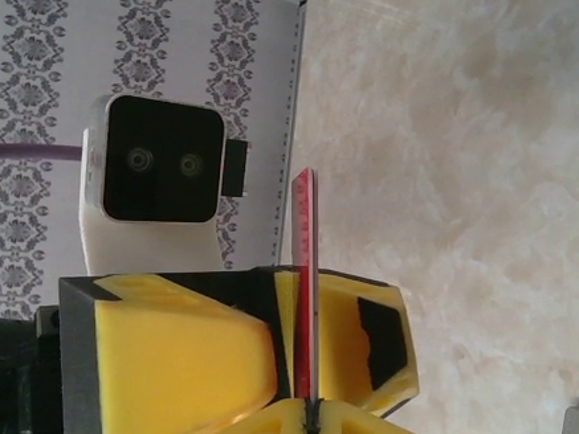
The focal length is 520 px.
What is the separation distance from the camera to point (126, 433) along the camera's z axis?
0.340ft

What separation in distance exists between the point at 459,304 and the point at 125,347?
356 mm

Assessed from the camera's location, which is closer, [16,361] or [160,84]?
[16,361]

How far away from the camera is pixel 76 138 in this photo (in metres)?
0.720

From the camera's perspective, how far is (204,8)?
0.785 m

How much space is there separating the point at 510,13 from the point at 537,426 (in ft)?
0.993

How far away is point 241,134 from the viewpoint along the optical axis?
0.819 m

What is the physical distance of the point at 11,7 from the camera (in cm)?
68.3

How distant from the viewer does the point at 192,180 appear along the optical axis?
191 millimetres

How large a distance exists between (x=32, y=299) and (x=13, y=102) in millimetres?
260

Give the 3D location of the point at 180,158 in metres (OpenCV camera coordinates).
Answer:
(-0.038, -0.021, 0.188)

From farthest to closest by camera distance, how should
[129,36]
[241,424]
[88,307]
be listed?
[129,36] → [88,307] → [241,424]

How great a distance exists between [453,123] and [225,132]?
11.77 inches

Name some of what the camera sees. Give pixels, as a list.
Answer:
- red credit card [305, 254]

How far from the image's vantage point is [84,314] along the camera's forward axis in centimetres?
11.8

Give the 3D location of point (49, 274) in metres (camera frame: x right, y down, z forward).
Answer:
(-0.323, 0.078, 0.713)

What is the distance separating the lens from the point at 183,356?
105 millimetres
